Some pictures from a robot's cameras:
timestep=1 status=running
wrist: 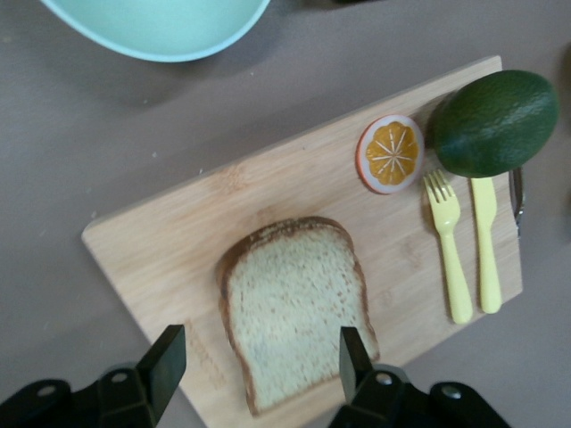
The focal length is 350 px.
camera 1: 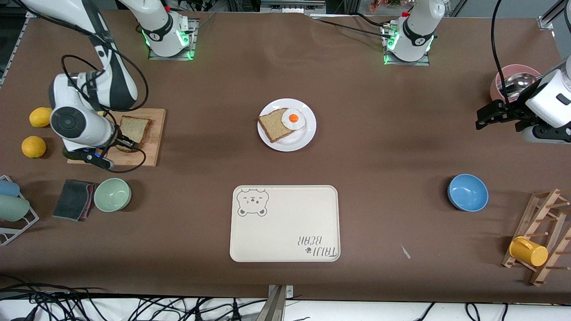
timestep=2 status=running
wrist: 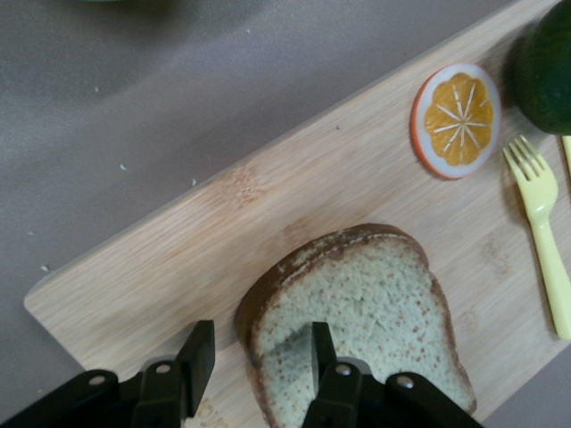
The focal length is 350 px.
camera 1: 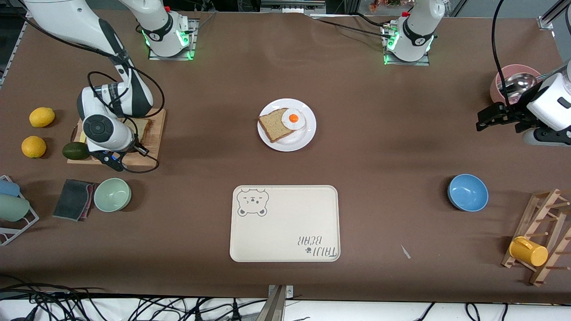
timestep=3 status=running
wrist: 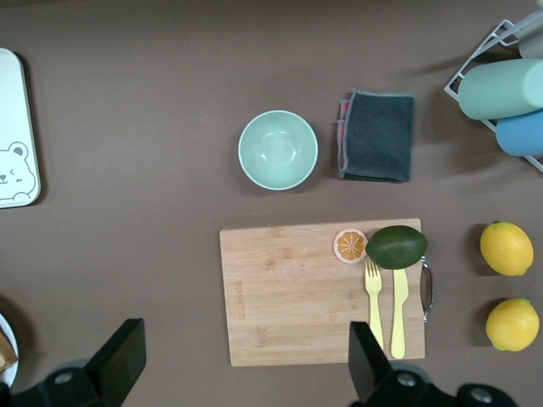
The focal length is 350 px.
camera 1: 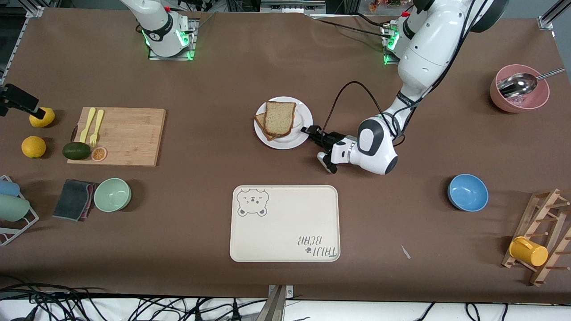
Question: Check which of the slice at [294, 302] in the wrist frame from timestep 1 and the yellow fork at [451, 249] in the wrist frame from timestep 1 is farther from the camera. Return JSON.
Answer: {"result": "yellow fork"}

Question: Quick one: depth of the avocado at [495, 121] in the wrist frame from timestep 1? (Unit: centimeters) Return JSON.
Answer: {"result_cm": 21.6}

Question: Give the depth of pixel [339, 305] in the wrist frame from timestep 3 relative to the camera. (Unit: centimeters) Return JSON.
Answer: {"result_cm": 57.6}

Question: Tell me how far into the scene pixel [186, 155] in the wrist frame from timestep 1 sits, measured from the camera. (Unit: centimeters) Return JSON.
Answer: {"result_cm": 22.8}

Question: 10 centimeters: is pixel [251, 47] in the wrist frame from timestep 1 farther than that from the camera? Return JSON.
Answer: {"result": true}

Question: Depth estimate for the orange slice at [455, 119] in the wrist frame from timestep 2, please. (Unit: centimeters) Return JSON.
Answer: {"result_cm": 17.8}

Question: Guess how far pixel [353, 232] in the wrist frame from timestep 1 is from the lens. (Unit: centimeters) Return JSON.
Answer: {"result_cm": 27.0}

